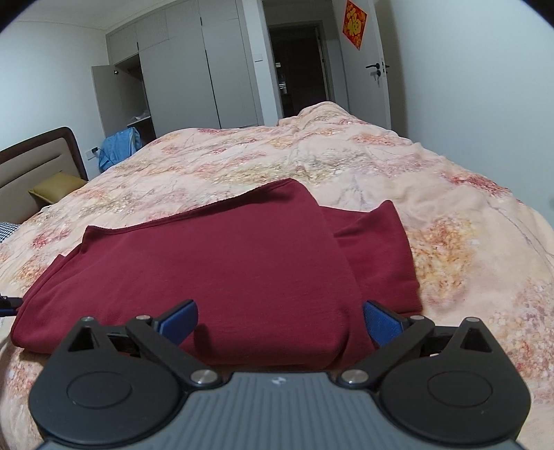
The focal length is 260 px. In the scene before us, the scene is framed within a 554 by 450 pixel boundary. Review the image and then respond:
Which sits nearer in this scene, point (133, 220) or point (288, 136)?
point (133, 220)

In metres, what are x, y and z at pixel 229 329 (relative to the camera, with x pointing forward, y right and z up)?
(0.142, -0.030, -0.051)

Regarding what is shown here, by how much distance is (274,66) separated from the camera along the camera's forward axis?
2324 millimetres

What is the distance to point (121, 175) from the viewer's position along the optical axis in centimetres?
109.1

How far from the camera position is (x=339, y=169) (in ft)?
1.545

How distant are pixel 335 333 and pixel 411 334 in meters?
0.061

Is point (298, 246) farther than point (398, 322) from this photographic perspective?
Yes

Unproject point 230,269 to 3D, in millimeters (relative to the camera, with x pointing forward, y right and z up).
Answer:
(198, -39, -22)

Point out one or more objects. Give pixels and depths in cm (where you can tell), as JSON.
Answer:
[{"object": "floral bedspread", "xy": [346, 162], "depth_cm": 48.9}, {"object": "headboard", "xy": [38, 155]}, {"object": "blue cloth", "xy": [117, 145], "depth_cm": 219.9}, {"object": "dark red garment", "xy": [221, 273], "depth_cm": 19.5}, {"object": "red door decoration", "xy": [354, 24]}, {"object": "yellow cushion", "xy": [57, 189]}]

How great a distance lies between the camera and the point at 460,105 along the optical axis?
49.08 inches

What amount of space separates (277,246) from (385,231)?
0.103m

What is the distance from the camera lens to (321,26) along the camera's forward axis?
2921 millimetres

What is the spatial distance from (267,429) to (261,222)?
0.235 metres

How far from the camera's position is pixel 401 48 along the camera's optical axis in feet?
5.403

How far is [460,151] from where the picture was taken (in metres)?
1.432

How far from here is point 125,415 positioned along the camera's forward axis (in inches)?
1.45

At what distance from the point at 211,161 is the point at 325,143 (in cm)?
37.0

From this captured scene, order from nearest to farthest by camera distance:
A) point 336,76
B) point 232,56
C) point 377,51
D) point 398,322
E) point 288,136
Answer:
1. point 398,322
2. point 288,136
3. point 377,51
4. point 232,56
5. point 336,76
